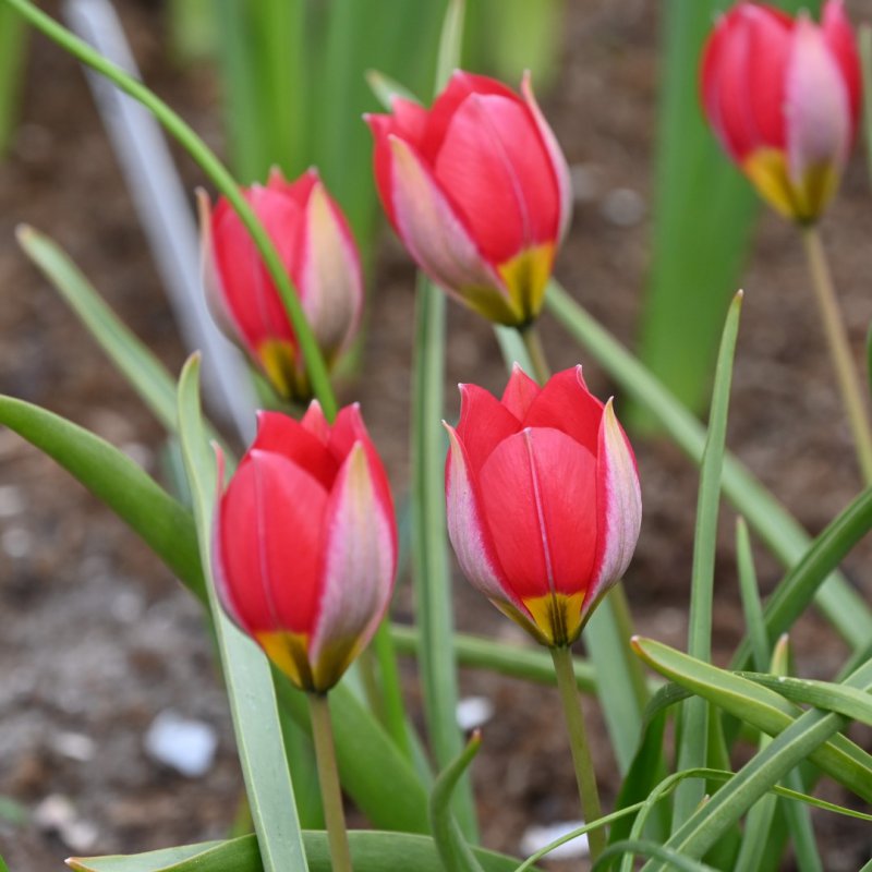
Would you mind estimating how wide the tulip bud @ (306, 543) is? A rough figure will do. 1 in
